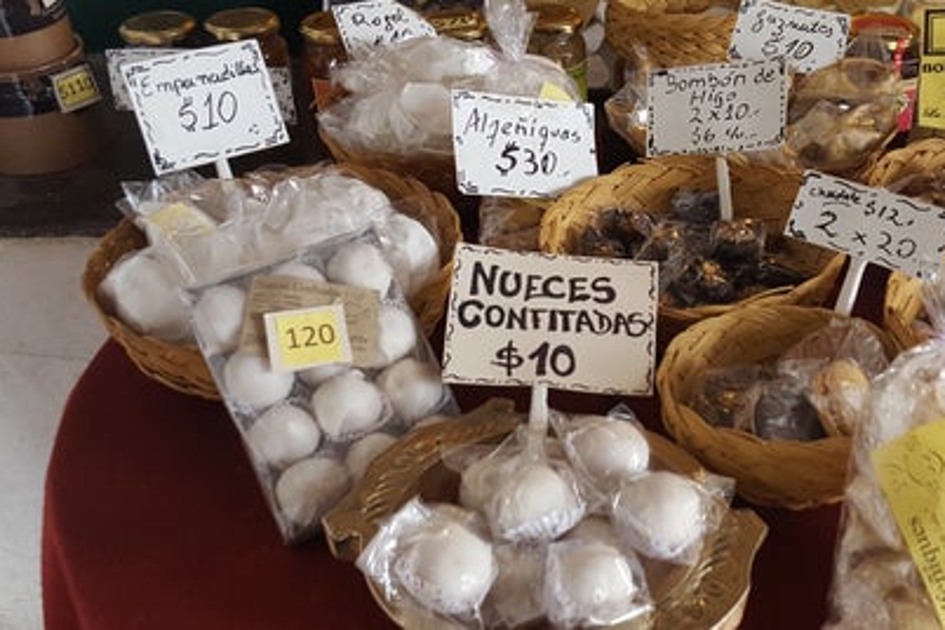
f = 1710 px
The white candy ball at (447, 567) or the glass jar with lid at (320, 55), which one's closer?
Answer:
The white candy ball.
The white candy ball at (447, 567) less wide than 0.058m? (yes/no)
Answer:
Yes.
